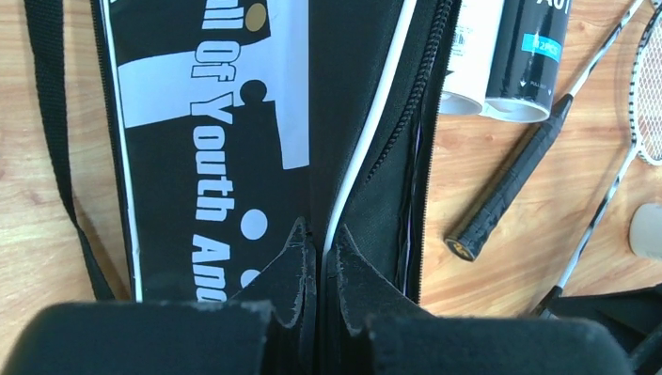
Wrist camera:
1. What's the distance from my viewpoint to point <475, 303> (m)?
0.390
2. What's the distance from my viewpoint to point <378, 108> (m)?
0.120
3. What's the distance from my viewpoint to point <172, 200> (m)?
0.201
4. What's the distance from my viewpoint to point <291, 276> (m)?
0.091
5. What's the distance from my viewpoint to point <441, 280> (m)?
0.364
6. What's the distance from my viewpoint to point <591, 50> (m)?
0.446
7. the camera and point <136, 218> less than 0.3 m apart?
yes
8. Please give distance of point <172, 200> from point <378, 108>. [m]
0.127
